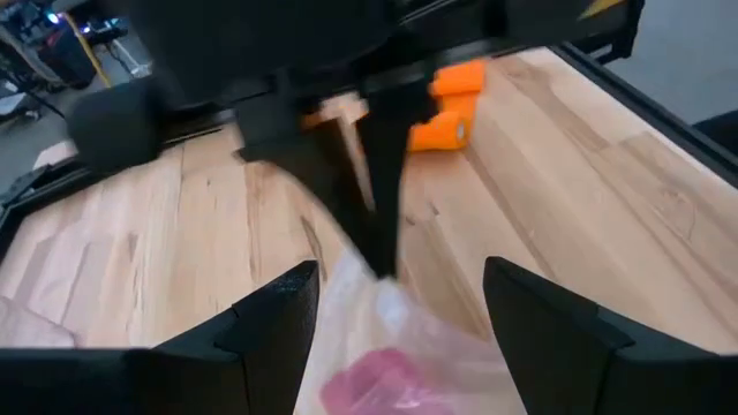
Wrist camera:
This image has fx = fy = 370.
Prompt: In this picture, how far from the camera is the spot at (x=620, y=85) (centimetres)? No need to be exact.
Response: The depth is 34 centimetres.

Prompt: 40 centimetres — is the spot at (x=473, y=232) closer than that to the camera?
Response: yes

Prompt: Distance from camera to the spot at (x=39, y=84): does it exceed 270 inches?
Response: no

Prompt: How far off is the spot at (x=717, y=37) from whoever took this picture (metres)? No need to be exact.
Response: Around 1.40 metres.

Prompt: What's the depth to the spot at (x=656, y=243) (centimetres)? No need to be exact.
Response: It's about 25 centimetres away.

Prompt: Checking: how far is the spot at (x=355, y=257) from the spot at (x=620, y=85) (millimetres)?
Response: They're about 286 millimetres apart.

